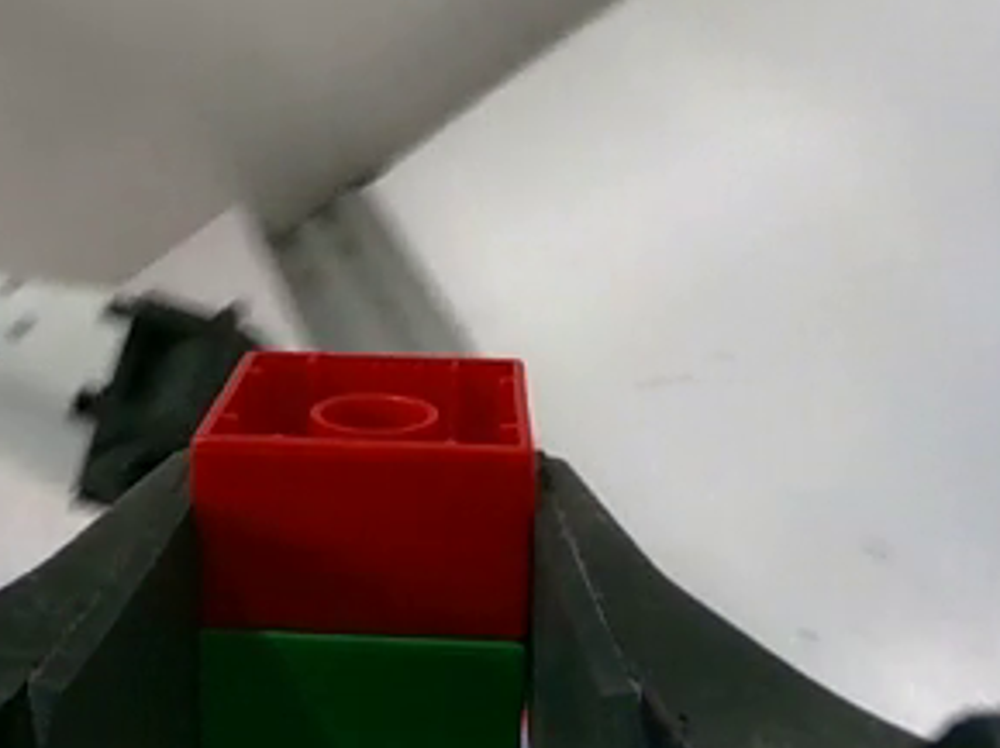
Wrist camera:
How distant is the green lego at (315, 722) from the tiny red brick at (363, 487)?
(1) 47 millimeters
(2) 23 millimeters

2

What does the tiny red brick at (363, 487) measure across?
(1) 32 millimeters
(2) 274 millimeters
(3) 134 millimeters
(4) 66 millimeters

1

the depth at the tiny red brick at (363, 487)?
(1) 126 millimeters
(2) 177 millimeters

1

